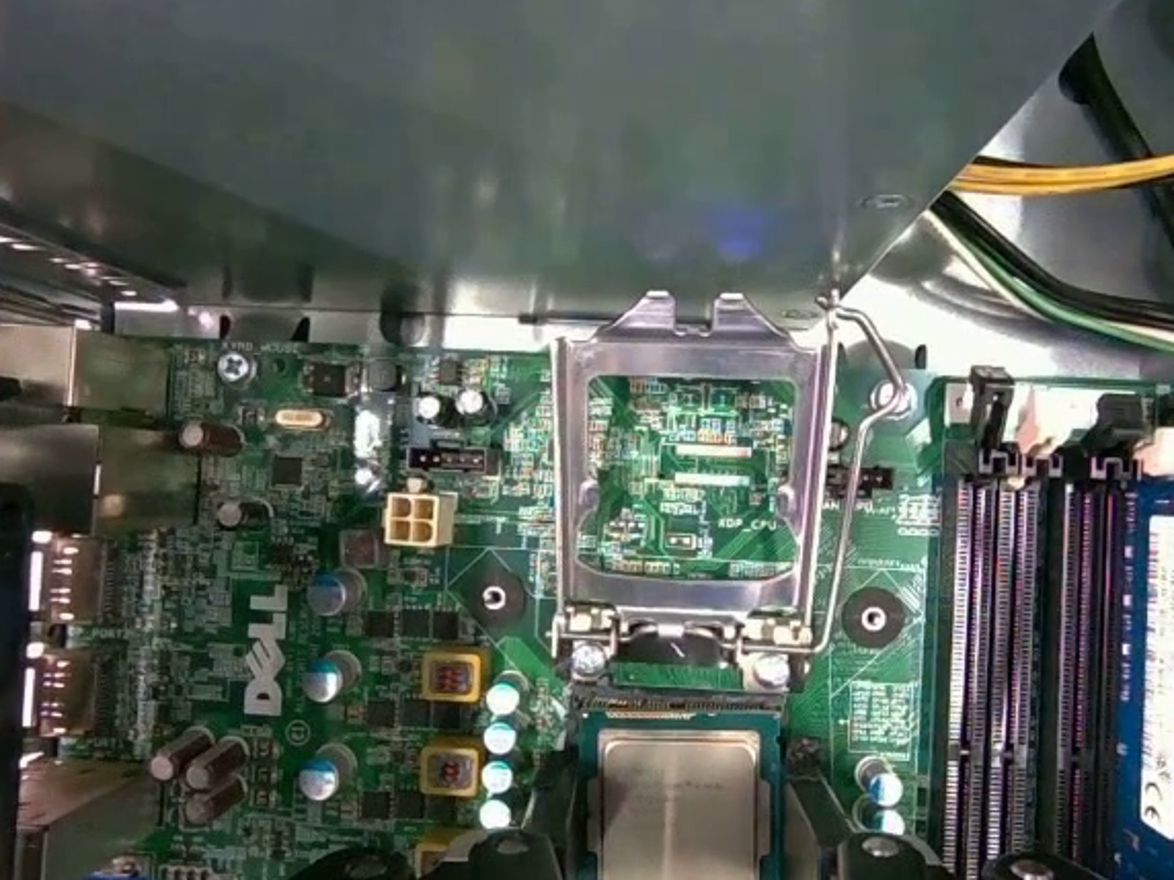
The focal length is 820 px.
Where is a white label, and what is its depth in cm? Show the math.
Position in the image: (1160, 714)
Opposite edges: (1157, 831), (1167, 517)
Size in the image = √((1167 − 1157)² + (831 − 517)²) = 314 px
Actual size ≈ 5.3 cm
Depth = focal length × actual size ÷ size in the image = 820 × 5.3 ÷ 314 = 13.8 cm
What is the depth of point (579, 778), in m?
0.15
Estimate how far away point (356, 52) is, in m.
0.07
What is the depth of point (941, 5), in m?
0.06
